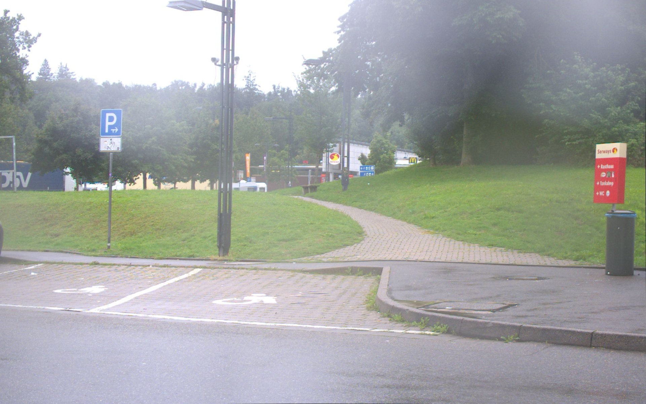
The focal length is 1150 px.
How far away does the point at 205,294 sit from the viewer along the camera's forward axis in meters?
16.7

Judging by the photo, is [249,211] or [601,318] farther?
[249,211]

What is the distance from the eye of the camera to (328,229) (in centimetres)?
2595

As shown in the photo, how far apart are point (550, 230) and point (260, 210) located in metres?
6.92

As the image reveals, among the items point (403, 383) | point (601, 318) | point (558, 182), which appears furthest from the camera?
point (558, 182)

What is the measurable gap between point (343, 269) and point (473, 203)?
1248cm

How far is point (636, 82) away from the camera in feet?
136

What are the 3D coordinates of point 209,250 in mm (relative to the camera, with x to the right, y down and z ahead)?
(-2351, 1119, 24420)

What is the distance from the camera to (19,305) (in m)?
15.6

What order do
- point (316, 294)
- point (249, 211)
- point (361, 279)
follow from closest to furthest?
point (316, 294) → point (361, 279) → point (249, 211)

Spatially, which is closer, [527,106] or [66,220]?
[66,220]

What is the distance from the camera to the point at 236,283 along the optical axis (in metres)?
18.3

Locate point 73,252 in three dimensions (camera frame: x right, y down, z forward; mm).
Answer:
(-5359, 1180, 24994)

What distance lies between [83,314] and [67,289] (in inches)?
142

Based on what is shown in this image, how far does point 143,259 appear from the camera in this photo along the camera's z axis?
77.1ft

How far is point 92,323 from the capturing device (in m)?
13.2

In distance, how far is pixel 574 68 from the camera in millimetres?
42039

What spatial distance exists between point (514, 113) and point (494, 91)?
1226 mm

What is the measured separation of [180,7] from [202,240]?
6210mm

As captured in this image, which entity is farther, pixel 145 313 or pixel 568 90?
pixel 568 90

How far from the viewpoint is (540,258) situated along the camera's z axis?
20.7 m

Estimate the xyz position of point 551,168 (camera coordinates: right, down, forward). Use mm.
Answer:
(8187, -1021, 40860)

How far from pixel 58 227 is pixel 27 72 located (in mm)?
25357
